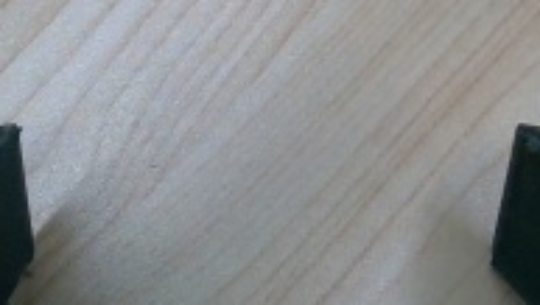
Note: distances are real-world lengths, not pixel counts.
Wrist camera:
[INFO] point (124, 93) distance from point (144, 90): 0.4 centimetres
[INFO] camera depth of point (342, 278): 10.0 centimetres
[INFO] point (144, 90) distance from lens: 11.3 centimetres
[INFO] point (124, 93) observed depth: 11.2 centimetres
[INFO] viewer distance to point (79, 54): 11.5 centimetres
